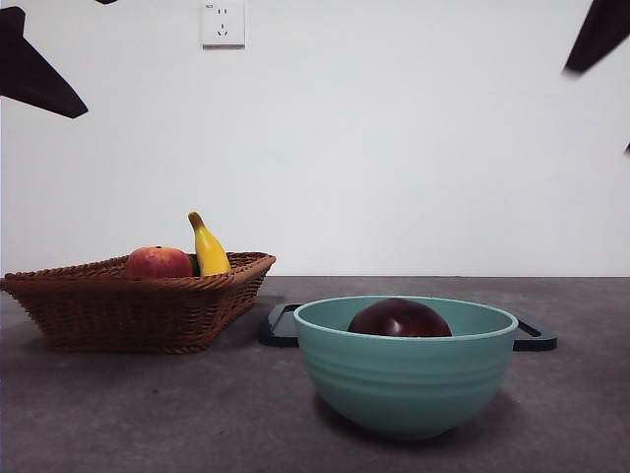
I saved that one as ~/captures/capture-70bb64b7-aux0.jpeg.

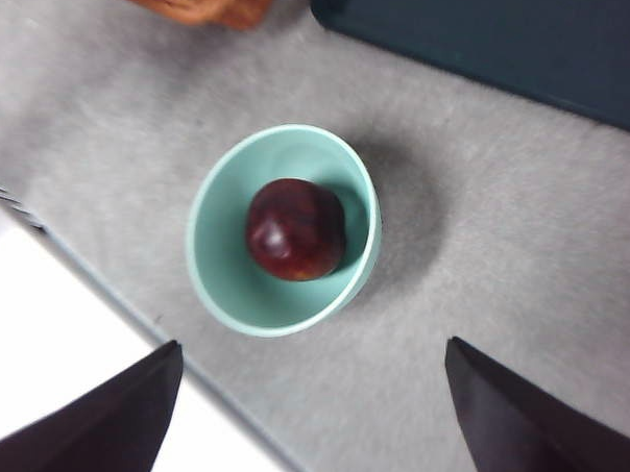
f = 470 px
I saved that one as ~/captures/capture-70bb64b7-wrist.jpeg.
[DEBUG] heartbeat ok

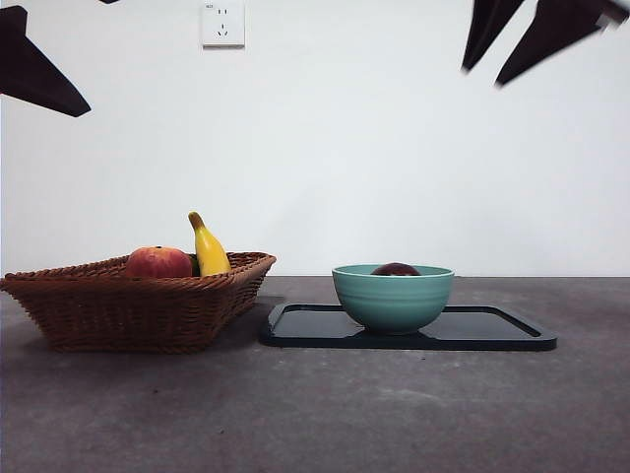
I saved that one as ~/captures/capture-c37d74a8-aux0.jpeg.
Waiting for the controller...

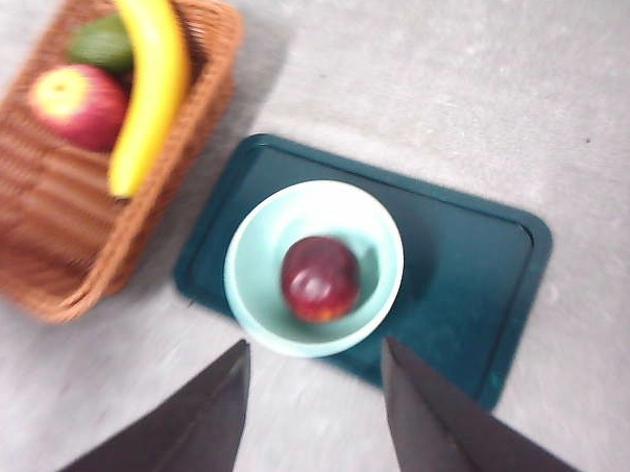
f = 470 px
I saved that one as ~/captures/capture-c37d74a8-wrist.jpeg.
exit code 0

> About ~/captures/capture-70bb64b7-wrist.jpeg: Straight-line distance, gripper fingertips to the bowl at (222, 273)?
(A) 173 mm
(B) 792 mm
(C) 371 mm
A
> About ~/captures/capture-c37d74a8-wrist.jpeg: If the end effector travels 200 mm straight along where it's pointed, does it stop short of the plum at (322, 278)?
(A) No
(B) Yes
A
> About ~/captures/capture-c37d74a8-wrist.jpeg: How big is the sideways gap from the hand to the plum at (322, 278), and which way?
right 5 mm
